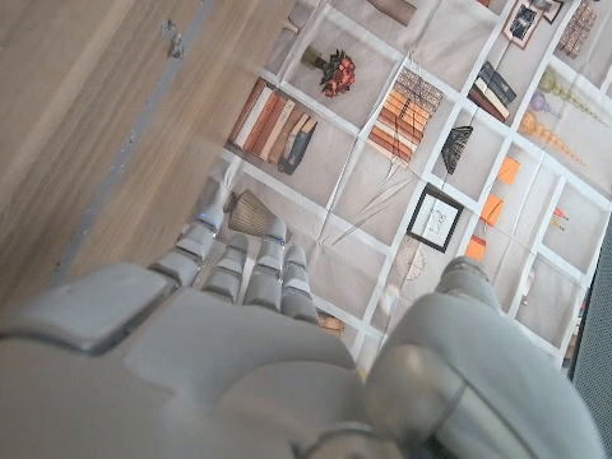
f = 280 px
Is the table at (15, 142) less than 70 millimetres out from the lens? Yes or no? no
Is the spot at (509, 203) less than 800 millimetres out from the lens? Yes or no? yes
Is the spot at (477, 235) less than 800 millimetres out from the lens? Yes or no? yes
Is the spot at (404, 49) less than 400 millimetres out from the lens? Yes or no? no
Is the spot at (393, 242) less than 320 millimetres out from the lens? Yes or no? no
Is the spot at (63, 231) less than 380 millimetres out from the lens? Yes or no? yes
